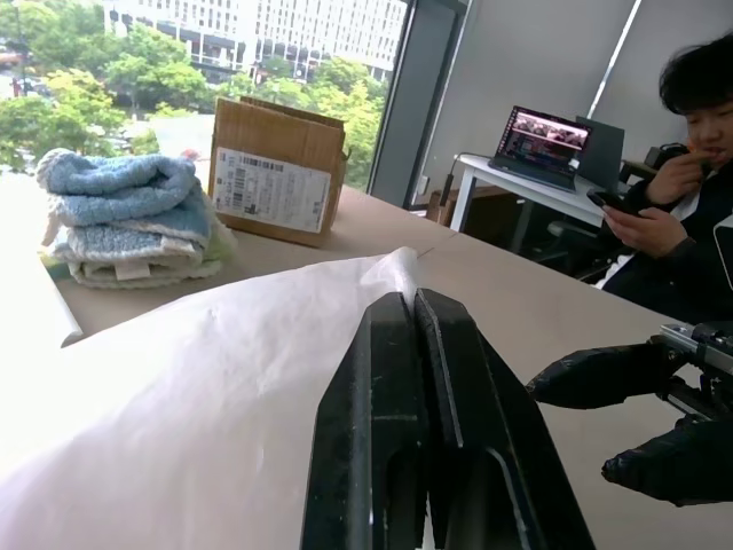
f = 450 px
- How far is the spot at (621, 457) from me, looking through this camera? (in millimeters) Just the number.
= 155
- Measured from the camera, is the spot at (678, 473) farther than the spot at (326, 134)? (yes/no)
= no
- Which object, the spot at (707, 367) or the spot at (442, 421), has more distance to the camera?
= spot at (707, 367)
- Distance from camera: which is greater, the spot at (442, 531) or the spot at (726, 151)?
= spot at (726, 151)
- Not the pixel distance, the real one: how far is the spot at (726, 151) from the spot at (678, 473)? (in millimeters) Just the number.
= 1028
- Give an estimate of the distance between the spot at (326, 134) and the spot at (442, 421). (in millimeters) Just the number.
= 434
